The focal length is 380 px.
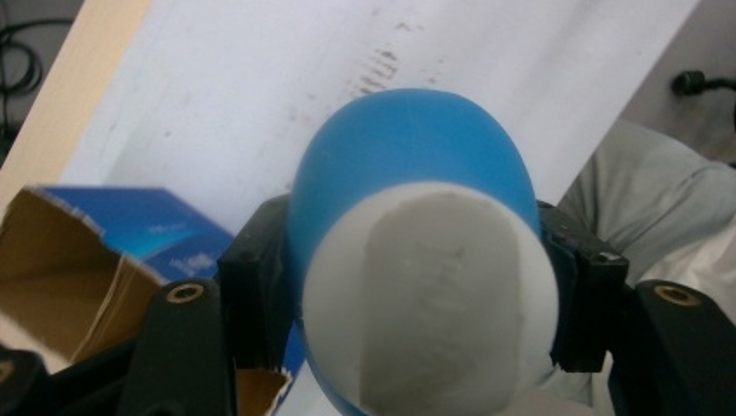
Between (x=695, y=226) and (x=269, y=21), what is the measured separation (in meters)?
0.576

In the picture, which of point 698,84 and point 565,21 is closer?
point 565,21

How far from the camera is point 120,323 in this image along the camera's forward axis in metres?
0.309

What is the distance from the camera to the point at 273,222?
0.091 meters

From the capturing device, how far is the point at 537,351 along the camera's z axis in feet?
0.218

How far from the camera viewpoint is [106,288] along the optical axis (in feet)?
1.241

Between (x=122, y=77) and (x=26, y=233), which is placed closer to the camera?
(x=26, y=233)

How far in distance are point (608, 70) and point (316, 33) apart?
1.014ft

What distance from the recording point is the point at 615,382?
74mm

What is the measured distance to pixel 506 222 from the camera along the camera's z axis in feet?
0.215

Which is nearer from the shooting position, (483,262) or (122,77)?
(483,262)

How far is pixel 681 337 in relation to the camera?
0.060 meters

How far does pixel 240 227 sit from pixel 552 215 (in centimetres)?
38.8

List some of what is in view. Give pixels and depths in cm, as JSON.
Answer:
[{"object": "box", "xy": [106, 234], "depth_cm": 28.3}, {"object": "bottle", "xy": [408, 146], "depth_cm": 7.8}]

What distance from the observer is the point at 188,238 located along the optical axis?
0.360 m

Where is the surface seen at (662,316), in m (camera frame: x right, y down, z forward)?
(0.051, 0.019, 0.065)

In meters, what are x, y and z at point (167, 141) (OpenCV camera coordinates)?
(-0.233, -0.078, 0.435)

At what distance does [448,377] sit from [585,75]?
1.385 ft
